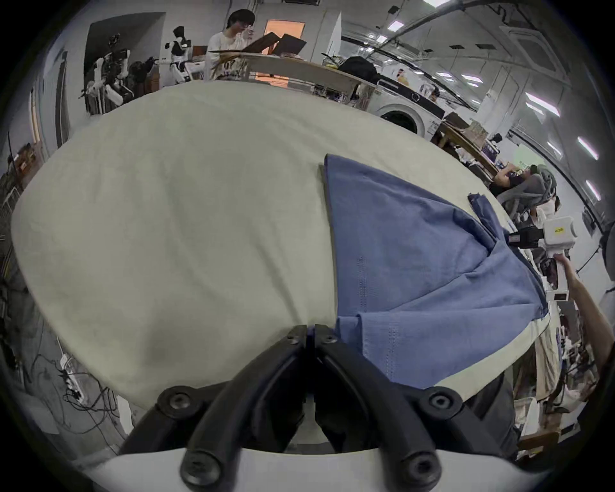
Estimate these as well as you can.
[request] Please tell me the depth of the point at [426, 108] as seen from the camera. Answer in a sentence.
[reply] From the viewpoint of this photo, the point at [426, 108] is 89 centimeters away.
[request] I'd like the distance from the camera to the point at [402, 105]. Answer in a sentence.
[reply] From where the picture was taken, the point at [402, 105] is about 93 centimeters away.
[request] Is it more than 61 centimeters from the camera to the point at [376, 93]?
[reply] yes
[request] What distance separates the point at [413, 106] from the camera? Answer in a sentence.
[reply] From the lens, the point at [413, 106] is about 91 centimeters away.
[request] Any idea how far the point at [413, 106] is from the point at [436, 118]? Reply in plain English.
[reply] Straight-line distance, the point at [413, 106] to the point at [436, 118]: 21 centimeters.
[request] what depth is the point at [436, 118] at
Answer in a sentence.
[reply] From the viewpoint of this photo, the point at [436, 118] is 93 centimeters away.
